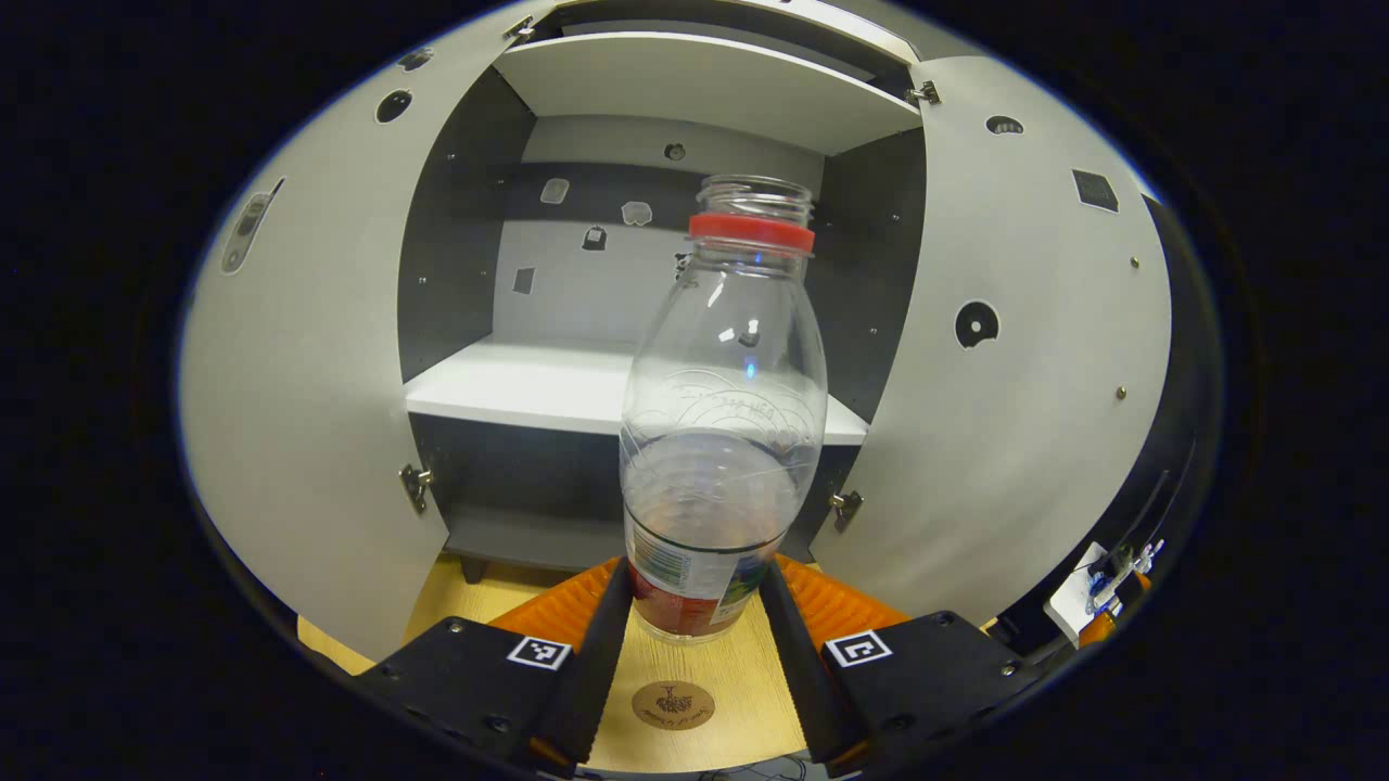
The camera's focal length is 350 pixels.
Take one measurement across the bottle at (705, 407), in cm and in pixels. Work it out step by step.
True span ≈ 5.3 cm
Edges: (624, 399), (825, 420)
Apparent span = √((825 - 624)² + (420 - 399)²) = 202 px
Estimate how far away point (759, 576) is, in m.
0.108
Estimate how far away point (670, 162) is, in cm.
42.8
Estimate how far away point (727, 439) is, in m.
0.079
